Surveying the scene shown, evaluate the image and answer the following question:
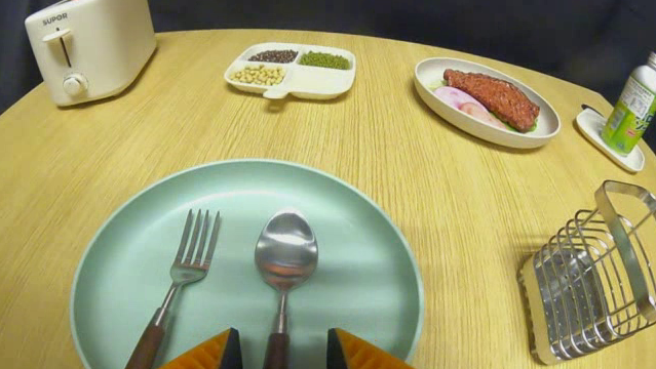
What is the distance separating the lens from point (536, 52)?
58.2 cm

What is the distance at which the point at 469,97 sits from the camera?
1.256 ft

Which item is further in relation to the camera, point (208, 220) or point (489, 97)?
point (489, 97)

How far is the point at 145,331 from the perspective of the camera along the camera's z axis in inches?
5.65

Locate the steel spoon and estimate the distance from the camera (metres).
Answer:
[278, 321], 0.169 metres

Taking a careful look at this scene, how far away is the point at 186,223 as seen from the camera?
217mm

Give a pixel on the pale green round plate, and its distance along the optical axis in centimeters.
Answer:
(112, 283), 17.1 centimeters

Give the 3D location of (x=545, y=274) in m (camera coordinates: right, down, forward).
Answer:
(0.148, 0.065, 0.183)

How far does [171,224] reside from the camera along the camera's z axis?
21.5cm

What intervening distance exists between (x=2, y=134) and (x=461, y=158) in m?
0.582

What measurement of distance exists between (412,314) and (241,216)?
0.136 metres

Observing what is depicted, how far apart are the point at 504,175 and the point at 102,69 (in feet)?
1.549

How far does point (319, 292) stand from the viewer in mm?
194

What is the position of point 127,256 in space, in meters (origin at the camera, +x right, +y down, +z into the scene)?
(-0.130, 0.054, 0.188)

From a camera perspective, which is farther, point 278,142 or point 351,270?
point 278,142

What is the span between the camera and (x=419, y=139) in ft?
1.091

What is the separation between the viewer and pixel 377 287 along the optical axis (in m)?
0.197

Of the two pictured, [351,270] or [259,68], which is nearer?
[351,270]

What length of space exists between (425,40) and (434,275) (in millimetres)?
592
